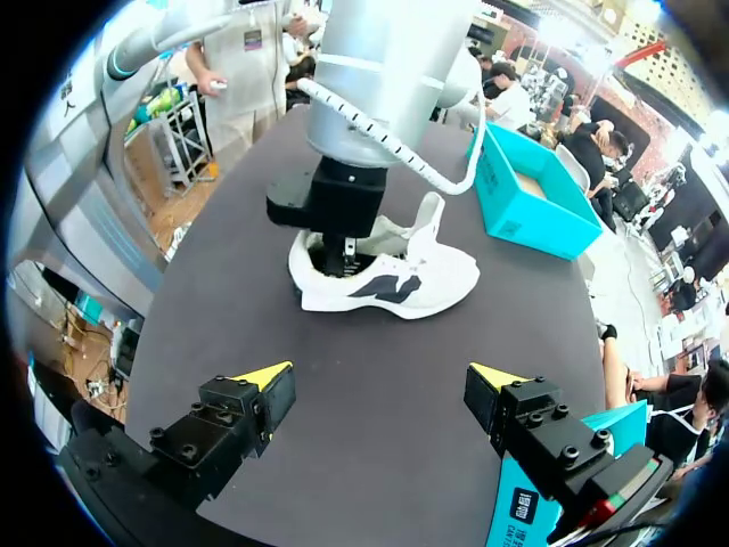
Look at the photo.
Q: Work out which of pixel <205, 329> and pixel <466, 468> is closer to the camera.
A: pixel <466, 468>
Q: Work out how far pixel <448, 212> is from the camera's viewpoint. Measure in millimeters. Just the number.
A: 501
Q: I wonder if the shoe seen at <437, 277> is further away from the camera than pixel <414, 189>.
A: No.
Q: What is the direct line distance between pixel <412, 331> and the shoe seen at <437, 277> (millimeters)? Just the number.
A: 90
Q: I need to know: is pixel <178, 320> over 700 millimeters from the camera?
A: No.
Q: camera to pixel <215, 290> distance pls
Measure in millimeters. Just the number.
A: 334
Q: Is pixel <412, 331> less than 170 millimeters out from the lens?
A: No.
